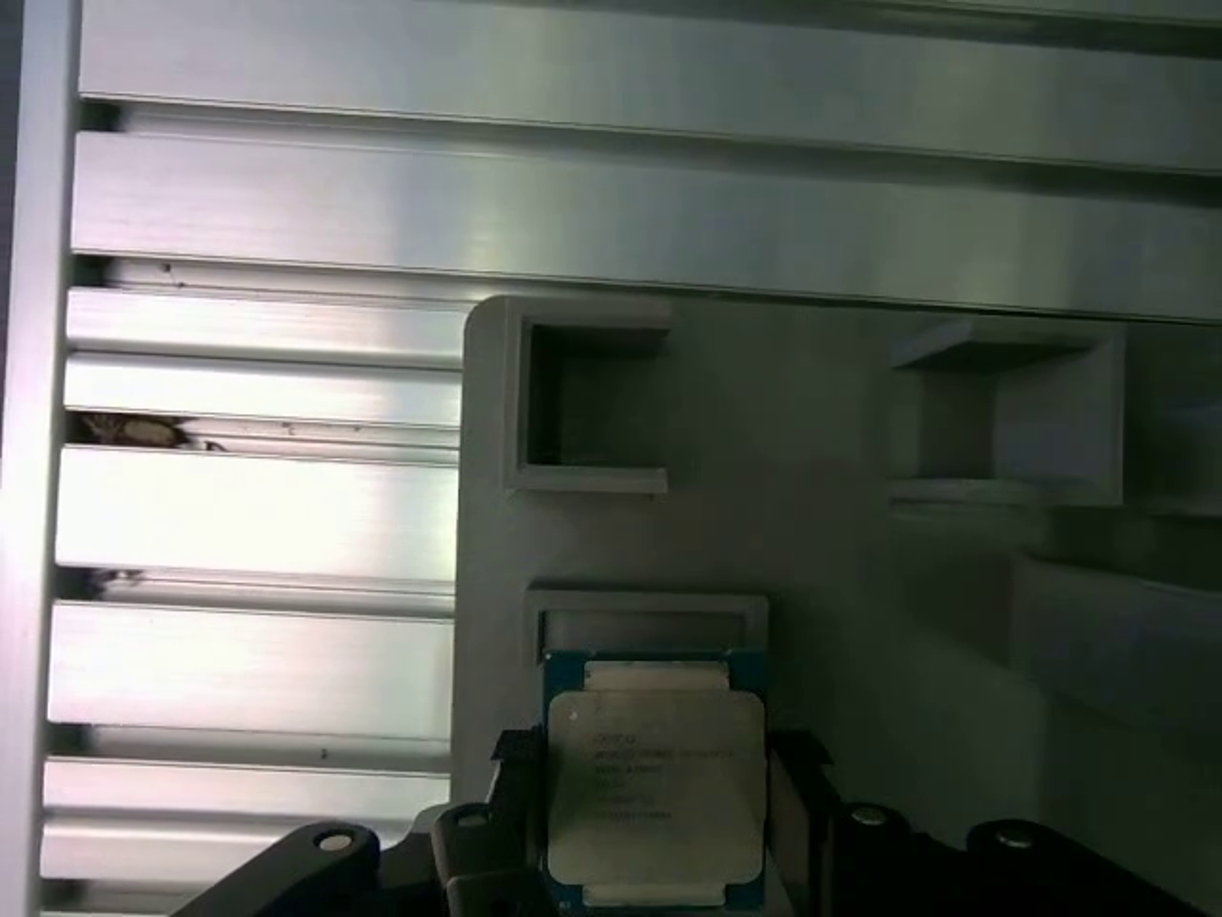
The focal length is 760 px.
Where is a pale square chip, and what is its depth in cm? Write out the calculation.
Position in the image: (655, 820)
Edge pixels: (554, 796), (764, 796)
Apparent span = 764 − 554 = 210 px
True span ≈ 3.9 cm
Distance = focal length × true span / apparent span = 760 × 3.9 / 210 = 14.1 cm
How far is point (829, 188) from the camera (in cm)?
19.5
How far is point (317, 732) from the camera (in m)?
0.19
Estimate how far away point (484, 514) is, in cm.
18.7
